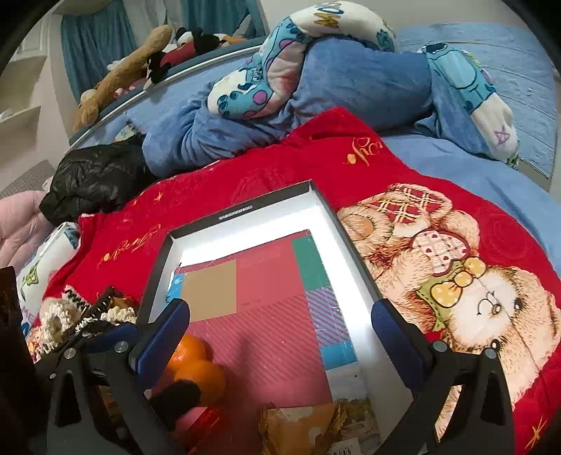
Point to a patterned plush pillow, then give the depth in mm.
column 267, row 70, 430 mm
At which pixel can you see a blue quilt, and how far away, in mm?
column 351, row 84, 355 mm
